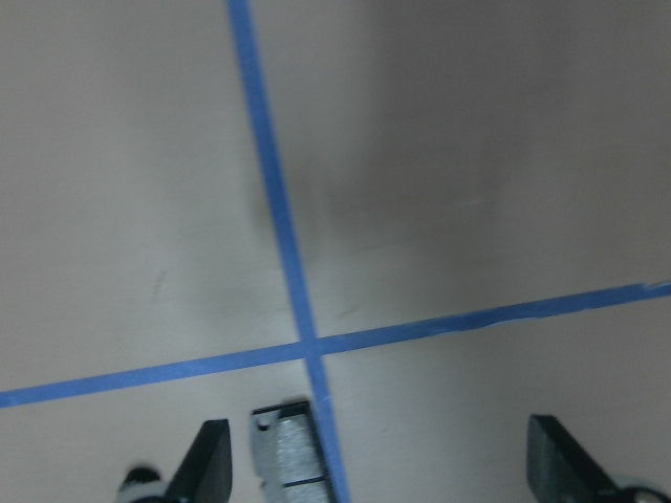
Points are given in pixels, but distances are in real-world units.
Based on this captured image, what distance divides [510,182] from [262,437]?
0.195m

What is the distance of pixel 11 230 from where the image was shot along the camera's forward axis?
0.248 metres

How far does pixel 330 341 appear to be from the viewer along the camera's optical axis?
26.5 cm

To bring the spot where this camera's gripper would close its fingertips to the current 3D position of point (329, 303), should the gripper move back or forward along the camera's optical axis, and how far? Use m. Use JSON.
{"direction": "forward", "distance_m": 0.098}

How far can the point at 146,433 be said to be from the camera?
28.2cm

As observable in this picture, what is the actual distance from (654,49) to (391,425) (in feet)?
0.764

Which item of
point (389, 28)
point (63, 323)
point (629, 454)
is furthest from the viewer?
point (629, 454)

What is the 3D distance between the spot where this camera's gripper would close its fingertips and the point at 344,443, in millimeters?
135

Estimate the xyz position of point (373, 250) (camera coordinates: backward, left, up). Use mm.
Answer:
(-250, -17, 0)

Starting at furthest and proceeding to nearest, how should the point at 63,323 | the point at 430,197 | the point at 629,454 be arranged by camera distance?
the point at 629,454 → the point at 63,323 → the point at 430,197

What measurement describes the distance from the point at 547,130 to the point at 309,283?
14.0cm

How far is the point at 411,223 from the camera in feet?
0.807

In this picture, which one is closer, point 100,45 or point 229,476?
point 229,476

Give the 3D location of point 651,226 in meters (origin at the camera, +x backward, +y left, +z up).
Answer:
(-0.246, -0.158, 0.012)

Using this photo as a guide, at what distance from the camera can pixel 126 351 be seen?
10.50 inches

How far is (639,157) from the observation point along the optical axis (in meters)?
0.236

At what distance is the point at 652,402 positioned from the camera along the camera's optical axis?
0.275 m

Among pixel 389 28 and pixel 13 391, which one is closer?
pixel 389 28

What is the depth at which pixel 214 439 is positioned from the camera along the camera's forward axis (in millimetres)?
130

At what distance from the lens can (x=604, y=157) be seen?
23.6 cm

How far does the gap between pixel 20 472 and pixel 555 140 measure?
355 millimetres

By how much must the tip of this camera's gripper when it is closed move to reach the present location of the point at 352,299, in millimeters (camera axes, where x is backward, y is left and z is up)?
(-97, 5, 33)

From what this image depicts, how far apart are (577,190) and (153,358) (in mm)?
240

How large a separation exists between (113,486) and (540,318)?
26.9 centimetres

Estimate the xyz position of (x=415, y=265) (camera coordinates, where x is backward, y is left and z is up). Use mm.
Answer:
(-252, -39, -8)

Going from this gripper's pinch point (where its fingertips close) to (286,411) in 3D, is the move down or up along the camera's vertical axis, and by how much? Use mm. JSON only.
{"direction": "down", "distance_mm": 33}

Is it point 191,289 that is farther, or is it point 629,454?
point 629,454
